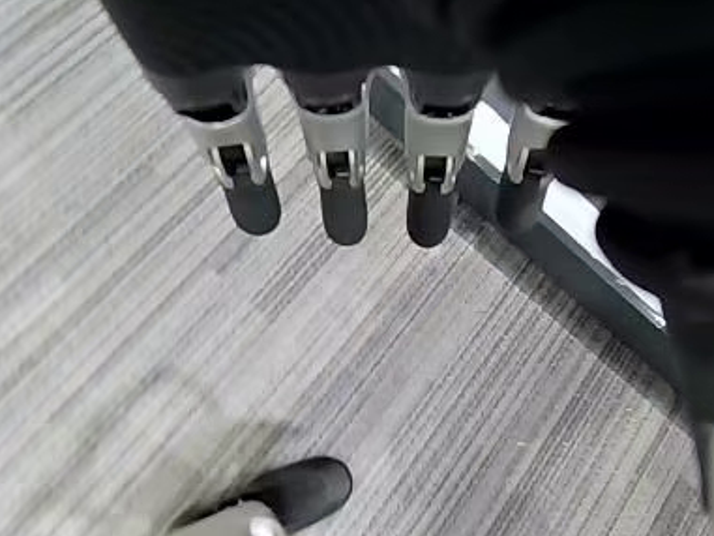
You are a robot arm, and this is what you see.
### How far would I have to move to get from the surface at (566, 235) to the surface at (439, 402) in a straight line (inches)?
My estimate is 9 inches.

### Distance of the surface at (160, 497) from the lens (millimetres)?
It's about 593 millimetres away.

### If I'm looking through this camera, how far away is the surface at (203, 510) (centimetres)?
That's 59 centimetres.

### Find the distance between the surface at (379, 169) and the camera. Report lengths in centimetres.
75 centimetres.

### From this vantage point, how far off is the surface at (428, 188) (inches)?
6 inches, roughly.

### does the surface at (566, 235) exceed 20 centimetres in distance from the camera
Yes.

